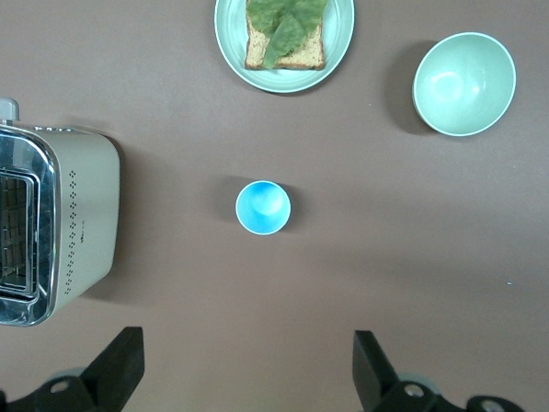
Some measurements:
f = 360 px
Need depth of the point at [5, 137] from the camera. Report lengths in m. 0.397
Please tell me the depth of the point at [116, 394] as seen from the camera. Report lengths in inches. 4.8
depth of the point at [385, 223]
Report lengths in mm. 581
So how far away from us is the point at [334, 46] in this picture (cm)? 52.4
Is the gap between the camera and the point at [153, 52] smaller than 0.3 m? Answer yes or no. No.
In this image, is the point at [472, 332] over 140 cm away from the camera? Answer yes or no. No.
